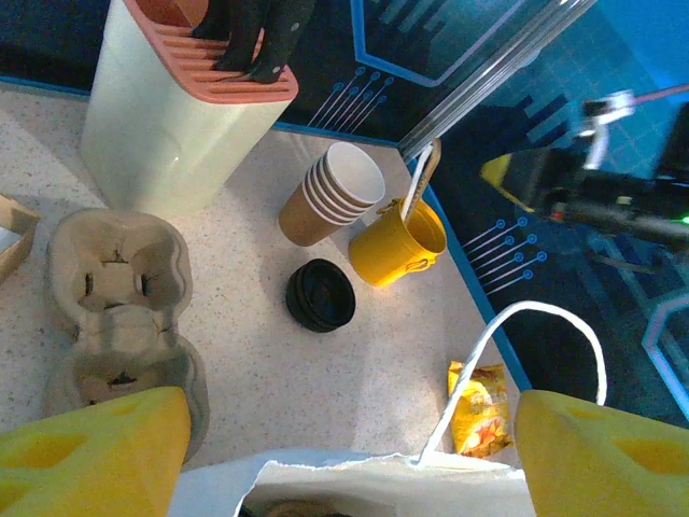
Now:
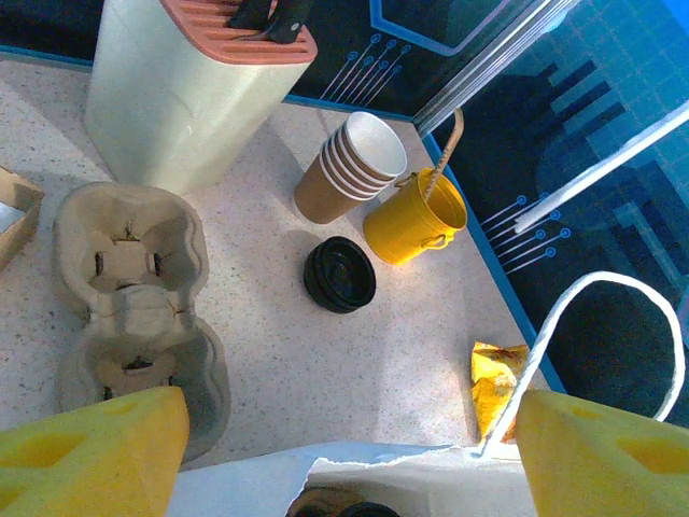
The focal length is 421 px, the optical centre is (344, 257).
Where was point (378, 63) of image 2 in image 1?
[363, 93]
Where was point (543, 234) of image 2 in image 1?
[520, 257]
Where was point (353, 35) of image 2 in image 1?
[339, 68]
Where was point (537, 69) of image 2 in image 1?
[514, 101]
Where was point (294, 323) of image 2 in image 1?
[275, 342]
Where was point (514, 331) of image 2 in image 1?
[492, 350]
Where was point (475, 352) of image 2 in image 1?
[451, 371]
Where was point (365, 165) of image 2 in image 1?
[344, 193]
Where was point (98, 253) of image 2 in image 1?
[88, 274]
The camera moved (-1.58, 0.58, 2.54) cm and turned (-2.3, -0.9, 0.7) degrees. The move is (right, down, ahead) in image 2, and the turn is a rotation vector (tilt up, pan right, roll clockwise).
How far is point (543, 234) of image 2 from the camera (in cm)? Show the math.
In image 1: (520, 257)
Lens distortion: small
With the camera's turn undone = (520, 257) rotated by (2.3, 0.9, -0.7) degrees = (528, 238)
Disparity in x = 528 − 543 = -15 px
Pixels from centre = 528 − 344 = 184 px
Depth = (focal length × move right − pixels from centre × move ahead) ÷ disparity = (421 × (-1.58) − 184 × 2.54) ÷ (-15) = (-665.18 − 467.36) ÷ (-15) = -1132.54 ÷ (-15) = 75.5 cm
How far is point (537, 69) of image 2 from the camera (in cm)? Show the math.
In image 1: (514, 101)
Lens distortion: small
With the camera's turn undone = (514, 101) rotated by (2.3, 0.9, -0.7) degrees = (522, 78)
Disparity in x = 522 − 537 = -15 px
Pixels from centre = 522 − 344 = 178 px
Depth = (focal length × move right − pixels from centre × move ahead) ÷ disparity = (421 × (-1.58) − 178 × 2.54) ÷ (-15) = (-665.18 − 452.12) ÷ (-15) = -1117.3 ÷ (-15) = 74.5 cm
